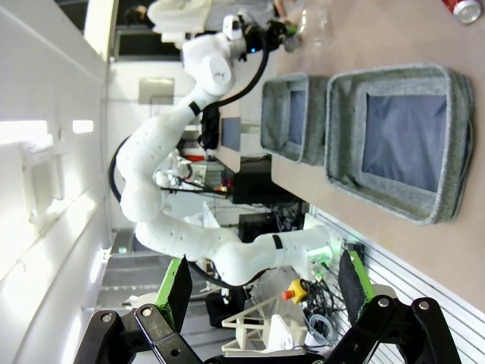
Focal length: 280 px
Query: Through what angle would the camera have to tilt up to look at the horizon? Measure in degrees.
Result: 16
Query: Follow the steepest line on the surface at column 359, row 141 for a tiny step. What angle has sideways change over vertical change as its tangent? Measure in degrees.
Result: 65
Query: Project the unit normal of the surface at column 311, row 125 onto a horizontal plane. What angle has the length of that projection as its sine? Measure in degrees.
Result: 87
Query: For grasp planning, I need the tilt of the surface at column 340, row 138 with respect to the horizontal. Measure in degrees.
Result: 89
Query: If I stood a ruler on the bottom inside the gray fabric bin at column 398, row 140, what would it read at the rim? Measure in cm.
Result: 7.3
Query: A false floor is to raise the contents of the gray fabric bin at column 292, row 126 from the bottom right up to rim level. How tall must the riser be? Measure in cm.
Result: 8.1
